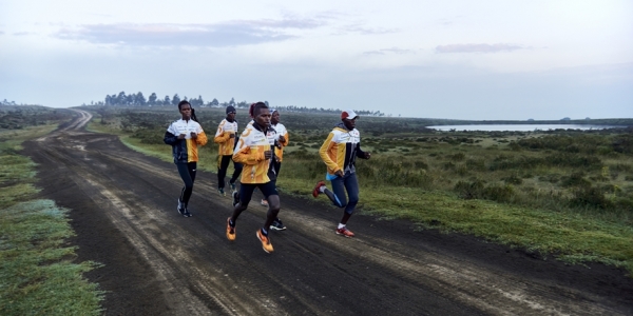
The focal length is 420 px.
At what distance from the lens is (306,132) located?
211 feet

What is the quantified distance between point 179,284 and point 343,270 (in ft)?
6.43

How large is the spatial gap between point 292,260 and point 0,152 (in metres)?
22.4

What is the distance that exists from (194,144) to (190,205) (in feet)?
5.18

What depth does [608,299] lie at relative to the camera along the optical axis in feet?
14.3

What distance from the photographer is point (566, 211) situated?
352 inches

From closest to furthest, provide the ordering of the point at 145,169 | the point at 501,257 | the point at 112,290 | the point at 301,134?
the point at 112,290, the point at 501,257, the point at 145,169, the point at 301,134

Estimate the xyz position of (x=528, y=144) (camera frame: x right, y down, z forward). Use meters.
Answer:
(16.07, -1.00, 32.12)

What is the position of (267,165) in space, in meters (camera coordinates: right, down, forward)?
(-0.72, 0.12, 6.16)

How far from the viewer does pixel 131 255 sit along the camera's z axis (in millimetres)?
5922

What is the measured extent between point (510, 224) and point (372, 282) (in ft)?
12.3

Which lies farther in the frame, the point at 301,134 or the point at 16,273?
the point at 301,134

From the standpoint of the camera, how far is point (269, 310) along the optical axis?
4250 millimetres

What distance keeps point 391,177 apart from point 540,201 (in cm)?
449

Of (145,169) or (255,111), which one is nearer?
(255,111)

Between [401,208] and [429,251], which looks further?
[401,208]

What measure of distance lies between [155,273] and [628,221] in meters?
8.33

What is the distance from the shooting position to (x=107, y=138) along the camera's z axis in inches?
1323

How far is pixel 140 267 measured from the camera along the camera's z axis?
17.9ft

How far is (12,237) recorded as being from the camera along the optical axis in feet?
21.9

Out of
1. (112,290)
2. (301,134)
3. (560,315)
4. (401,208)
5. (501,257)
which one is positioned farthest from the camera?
(301,134)

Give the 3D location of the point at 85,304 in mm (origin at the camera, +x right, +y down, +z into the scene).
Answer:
(-2368, 1512, 4344)

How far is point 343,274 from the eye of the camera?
5.16 meters
